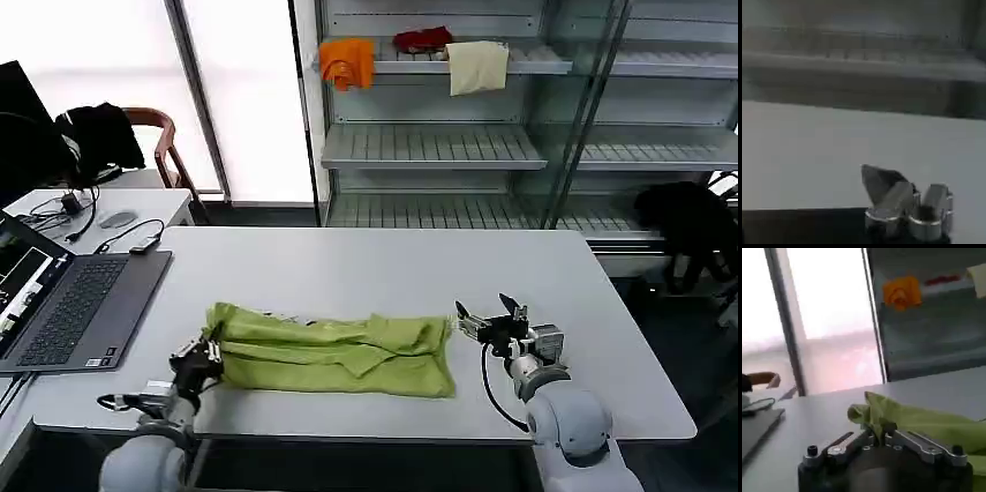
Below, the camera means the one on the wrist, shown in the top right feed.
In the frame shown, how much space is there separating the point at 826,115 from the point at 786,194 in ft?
0.692

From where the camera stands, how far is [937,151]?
493mm

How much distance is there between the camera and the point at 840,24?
142.0 cm

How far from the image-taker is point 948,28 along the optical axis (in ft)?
4.725

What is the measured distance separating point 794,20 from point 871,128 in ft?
3.279

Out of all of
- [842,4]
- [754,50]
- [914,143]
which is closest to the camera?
[914,143]

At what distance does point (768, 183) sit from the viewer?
14.90 inches

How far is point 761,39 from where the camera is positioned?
49.72 inches

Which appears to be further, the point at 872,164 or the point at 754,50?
the point at 754,50

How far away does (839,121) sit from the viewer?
1.783ft

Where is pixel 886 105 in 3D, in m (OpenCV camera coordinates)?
(0.084, -0.065, 1.518)

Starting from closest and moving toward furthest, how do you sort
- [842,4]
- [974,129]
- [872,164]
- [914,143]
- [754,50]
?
[872,164] → [914,143] → [974,129] → [754,50] → [842,4]

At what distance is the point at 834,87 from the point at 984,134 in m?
0.978

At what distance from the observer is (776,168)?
40.8 centimetres

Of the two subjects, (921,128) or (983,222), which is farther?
(921,128)

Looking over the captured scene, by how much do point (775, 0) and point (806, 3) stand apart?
12.2cm

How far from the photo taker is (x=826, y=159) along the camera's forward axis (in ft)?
1.445

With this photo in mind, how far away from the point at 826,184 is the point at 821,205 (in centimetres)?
3.8

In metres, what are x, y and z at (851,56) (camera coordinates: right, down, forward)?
(-0.042, -0.206, 1.160)

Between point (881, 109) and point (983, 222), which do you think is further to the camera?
point (881, 109)

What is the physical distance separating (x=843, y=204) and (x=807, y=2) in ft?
3.807

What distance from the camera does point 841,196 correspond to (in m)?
0.377

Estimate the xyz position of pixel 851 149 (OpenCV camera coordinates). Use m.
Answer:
(-0.018, 0.034, 0.472)
